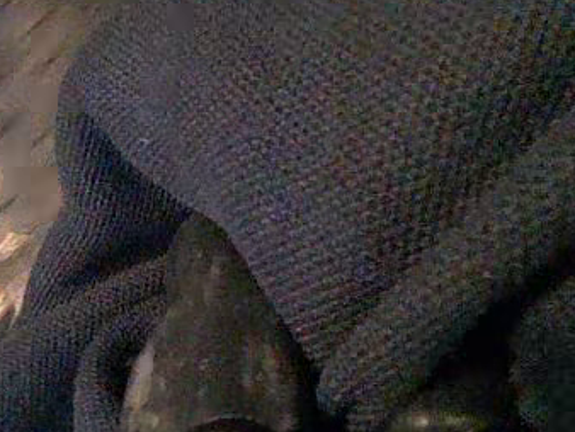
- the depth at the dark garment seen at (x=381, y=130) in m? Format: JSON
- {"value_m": 0.057}
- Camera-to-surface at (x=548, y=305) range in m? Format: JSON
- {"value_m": 0.061}
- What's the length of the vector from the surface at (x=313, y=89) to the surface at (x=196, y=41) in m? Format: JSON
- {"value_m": 0.014}
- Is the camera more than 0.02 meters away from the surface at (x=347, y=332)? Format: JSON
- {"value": true}
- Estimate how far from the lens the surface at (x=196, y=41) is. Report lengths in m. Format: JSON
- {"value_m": 0.067}
